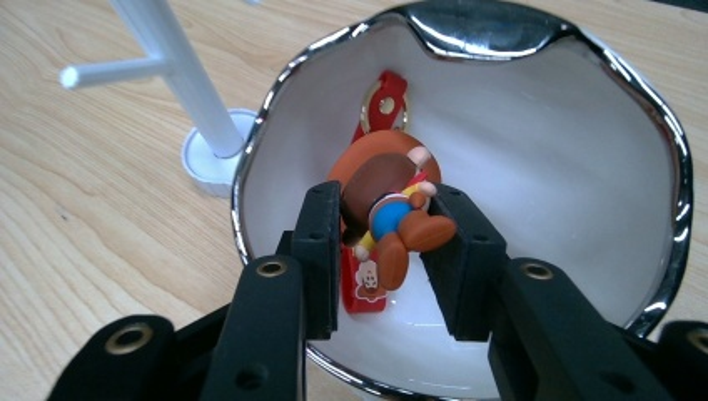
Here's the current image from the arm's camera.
Can you tell how far the surface at <680, 294> is from the camera? No need to be exact. Say it as you would aloud. Seventeen centimetres.
How much farther away does the surface at <611, 27> sit than the white bowl at pixel <586, 167>? No need to be exact. Say it as you would aloud. Thirteen centimetres.
Depth estimate for the surface at <40, 166>, please. No need to be exact. Say it as you would aloud. Twenty-five centimetres.
What's the spatial distance between the surface at <483, 139> and the white bowl at pixel <586, 167>? No need to be exact. Say it as you would aloud. Four centimetres.
Which has more distance from the camera: the surface at <298, 294> or the surface at <279, 62>? The surface at <279, 62>.
